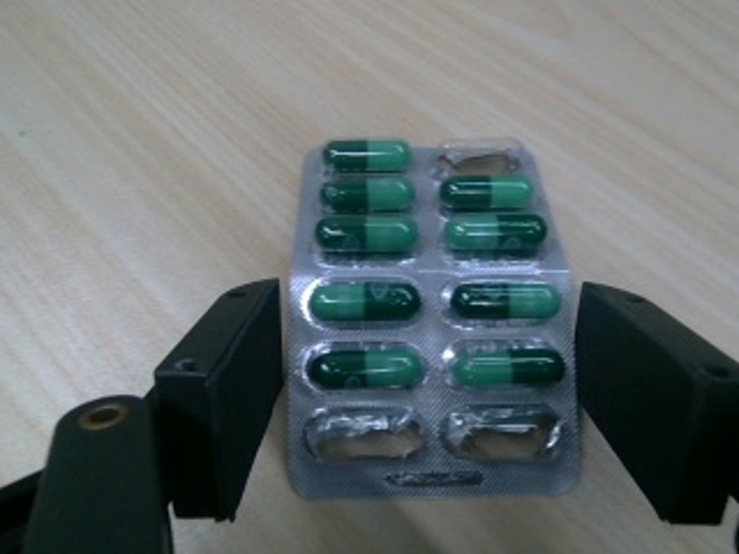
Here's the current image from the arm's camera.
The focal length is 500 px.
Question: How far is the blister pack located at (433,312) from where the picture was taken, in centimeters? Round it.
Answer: Maybe 10 centimeters.

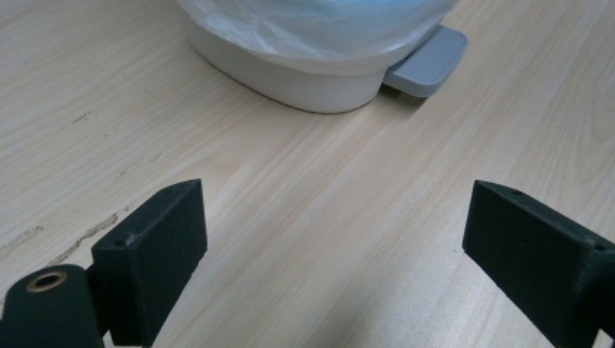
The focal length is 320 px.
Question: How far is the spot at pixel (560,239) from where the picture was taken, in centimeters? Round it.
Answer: Maybe 7 centimeters.

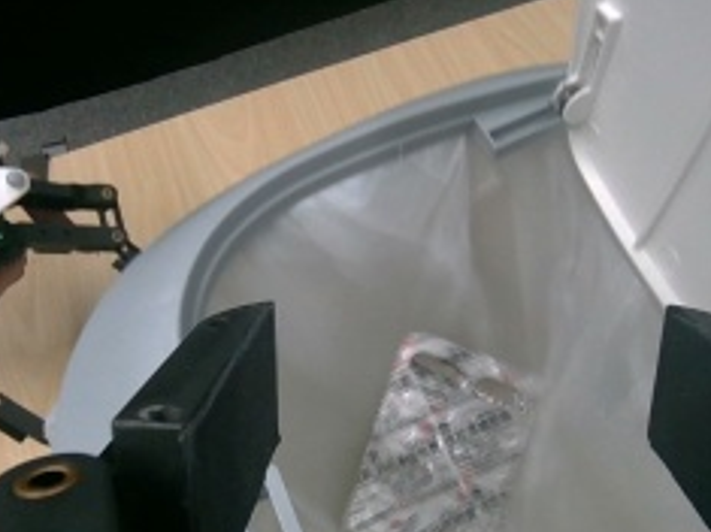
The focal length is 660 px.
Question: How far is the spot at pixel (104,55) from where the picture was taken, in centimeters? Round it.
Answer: Maybe 133 centimeters.

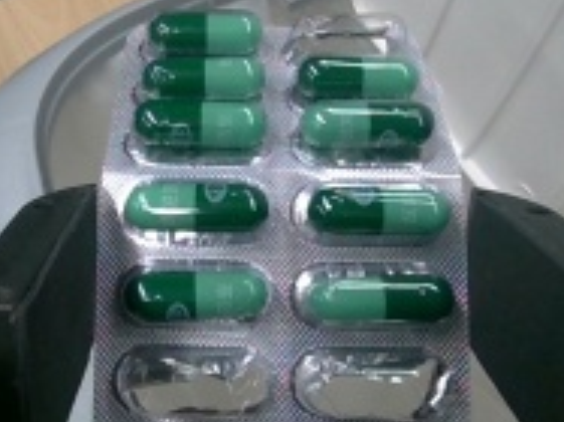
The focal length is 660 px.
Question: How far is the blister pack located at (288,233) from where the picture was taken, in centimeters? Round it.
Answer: Maybe 9 centimeters.

